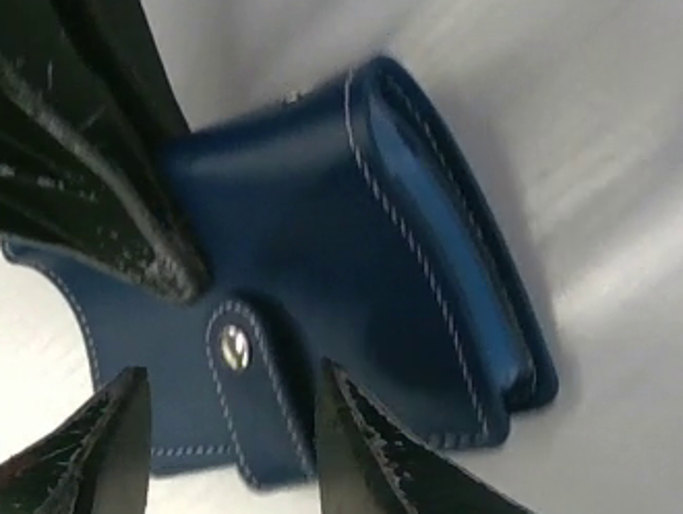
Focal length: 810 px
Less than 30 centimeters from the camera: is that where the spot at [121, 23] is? Yep.
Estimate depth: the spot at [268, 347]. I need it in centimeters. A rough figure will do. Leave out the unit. 17
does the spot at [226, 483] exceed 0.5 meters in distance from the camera Nope.
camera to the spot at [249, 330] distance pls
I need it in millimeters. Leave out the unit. 166
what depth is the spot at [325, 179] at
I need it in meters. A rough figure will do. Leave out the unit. 0.14
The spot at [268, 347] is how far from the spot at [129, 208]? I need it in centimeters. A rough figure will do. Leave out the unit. 4
